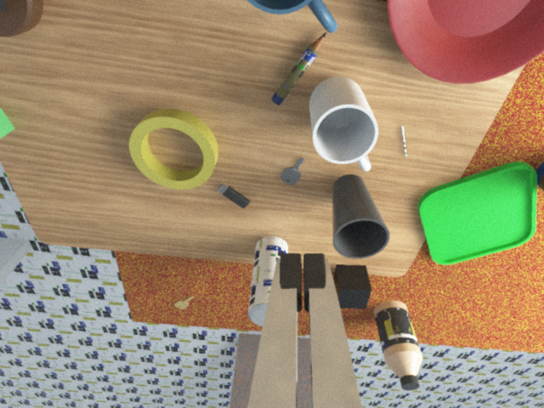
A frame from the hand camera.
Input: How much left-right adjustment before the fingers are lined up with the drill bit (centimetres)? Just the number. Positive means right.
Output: 13.5
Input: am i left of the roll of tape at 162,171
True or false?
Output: false
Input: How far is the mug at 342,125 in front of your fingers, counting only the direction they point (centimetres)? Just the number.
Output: 30.9
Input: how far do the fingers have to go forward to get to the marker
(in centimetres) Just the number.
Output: 29.8
